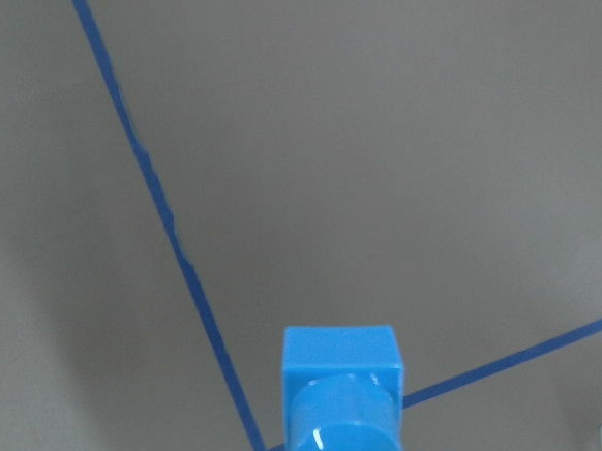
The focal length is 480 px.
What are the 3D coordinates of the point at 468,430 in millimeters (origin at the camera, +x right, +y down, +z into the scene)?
(138, 170, 398)

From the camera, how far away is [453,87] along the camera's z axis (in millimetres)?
368

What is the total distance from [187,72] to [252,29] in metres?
0.058

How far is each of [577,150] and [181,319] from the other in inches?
13.39

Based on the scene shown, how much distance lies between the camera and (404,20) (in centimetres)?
36.1

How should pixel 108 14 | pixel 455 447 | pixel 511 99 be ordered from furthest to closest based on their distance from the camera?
pixel 455 447 → pixel 511 99 → pixel 108 14

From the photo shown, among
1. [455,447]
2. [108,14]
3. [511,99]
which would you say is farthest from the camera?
[455,447]

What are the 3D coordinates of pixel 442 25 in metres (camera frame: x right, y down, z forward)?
(0.107, -0.152, 0.363)

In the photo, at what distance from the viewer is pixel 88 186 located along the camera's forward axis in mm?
360

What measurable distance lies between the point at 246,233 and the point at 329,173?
79 millimetres

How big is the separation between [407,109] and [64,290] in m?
0.296

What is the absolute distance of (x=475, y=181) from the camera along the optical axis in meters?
0.378

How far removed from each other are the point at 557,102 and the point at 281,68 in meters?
0.217

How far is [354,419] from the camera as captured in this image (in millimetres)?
122

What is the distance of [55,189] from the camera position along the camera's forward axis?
0.359 metres

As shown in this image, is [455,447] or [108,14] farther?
[455,447]

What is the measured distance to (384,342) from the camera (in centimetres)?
14.6

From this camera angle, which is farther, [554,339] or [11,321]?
[554,339]

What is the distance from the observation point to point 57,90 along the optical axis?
0.351m

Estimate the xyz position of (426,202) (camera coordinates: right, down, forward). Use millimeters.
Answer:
(99, -18, 378)

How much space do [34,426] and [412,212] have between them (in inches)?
13.39

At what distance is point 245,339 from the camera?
381 millimetres

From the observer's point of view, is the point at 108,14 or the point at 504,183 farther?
the point at 504,183
